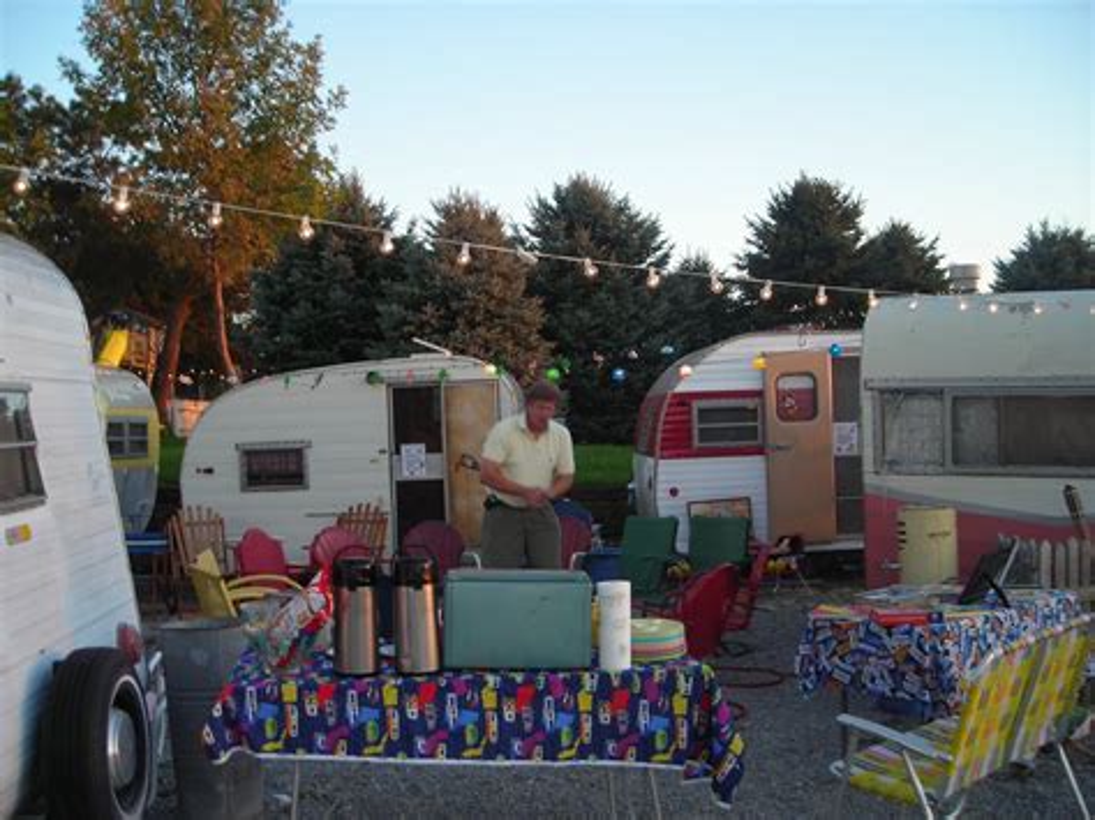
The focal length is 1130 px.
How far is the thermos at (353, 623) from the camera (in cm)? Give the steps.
Edges: (355, 557), (356, 675)
Physical span across the line of sight ≈ 34.6 cm
Span in the image = sqrt((356 - 355)^2 + (675 - 557)^2) = 118 px
Depth = focal length * physical span / span in the image = 1130 * 34.6 / 118 = 331.3 cm
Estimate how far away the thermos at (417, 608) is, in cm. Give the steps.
Edges: (417, 556), (417, 675)
Physical span across the line of sight ≈ 34.4 cm
Span in the image = 675 - 556 = 119 px
Depth = focal length * physical span / span in the image = 1130 * 34.4 / 119 = 326.7 cm
